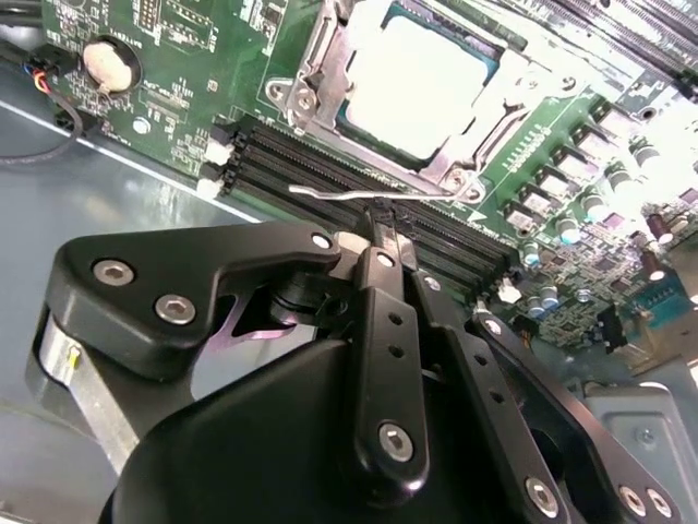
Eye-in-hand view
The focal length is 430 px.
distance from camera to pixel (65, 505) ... 11.8 centimetres
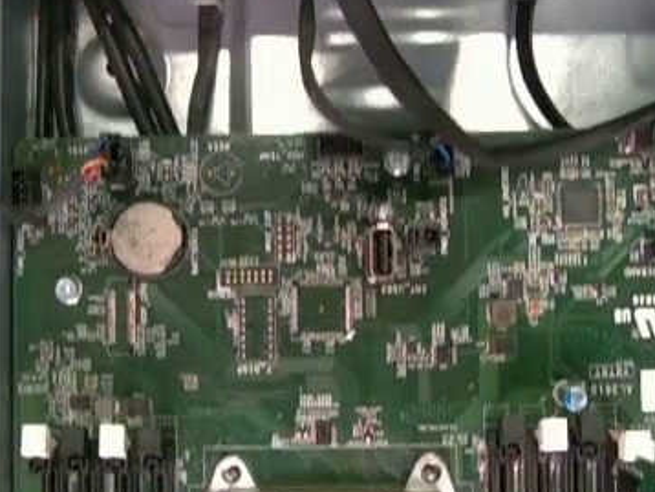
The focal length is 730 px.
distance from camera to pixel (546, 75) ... 22.6 centimetres
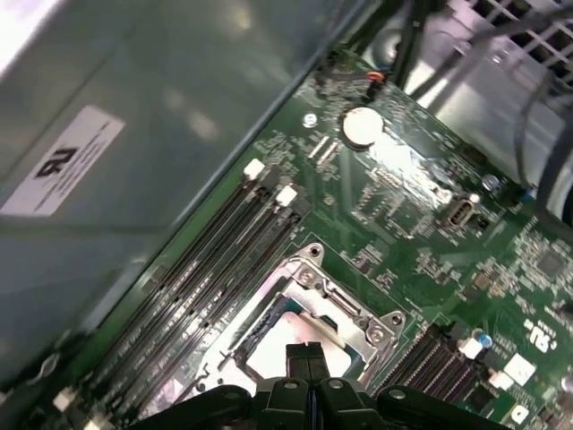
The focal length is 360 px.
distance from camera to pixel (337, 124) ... 19.0 centimetres
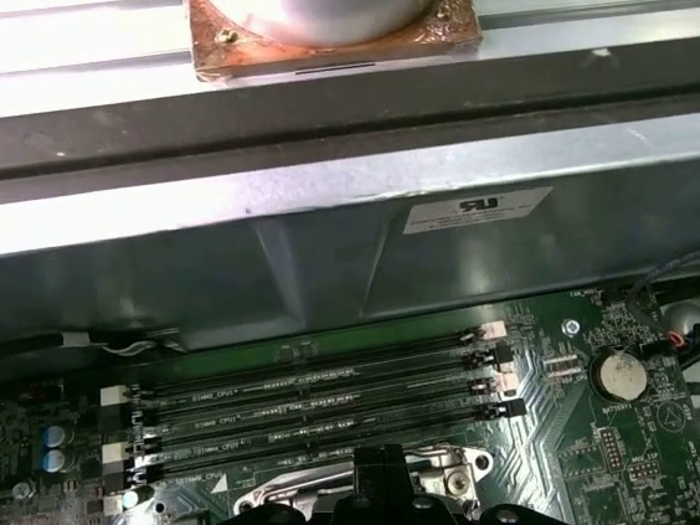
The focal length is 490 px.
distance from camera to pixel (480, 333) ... 19.7 centimetres
